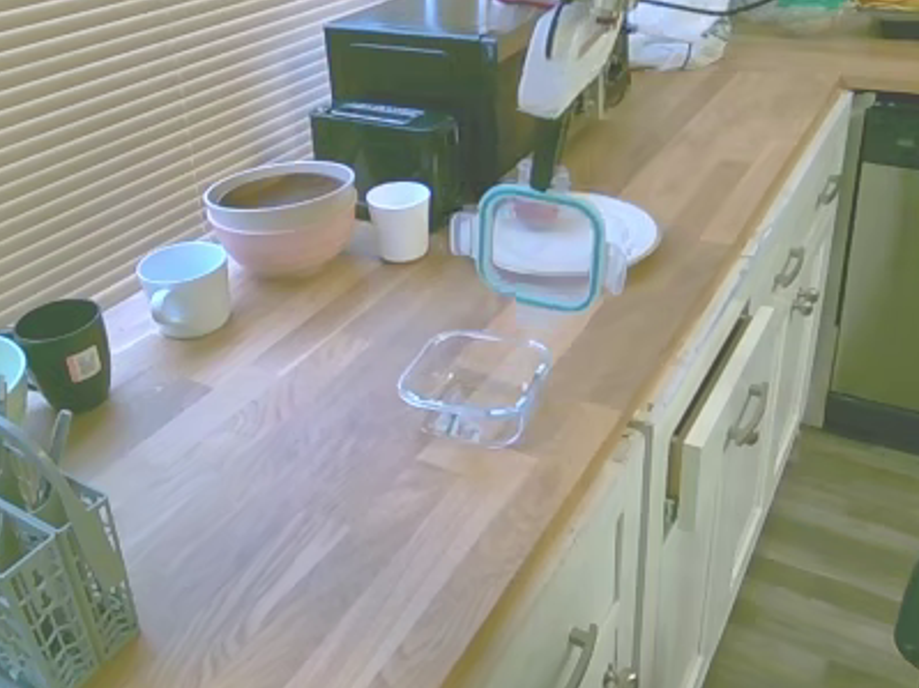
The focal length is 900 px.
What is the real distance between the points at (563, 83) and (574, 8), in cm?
6.8
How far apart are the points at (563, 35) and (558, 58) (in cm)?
1.7
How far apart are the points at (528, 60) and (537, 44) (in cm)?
1.4
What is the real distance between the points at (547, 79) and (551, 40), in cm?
3.1
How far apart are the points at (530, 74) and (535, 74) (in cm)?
0.4
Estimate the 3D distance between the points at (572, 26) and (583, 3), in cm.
4.2
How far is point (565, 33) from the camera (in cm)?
68.8
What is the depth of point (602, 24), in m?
0.743
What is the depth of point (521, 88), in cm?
70.9
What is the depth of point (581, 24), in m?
0.699
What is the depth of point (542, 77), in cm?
69.9
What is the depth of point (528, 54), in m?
0.698
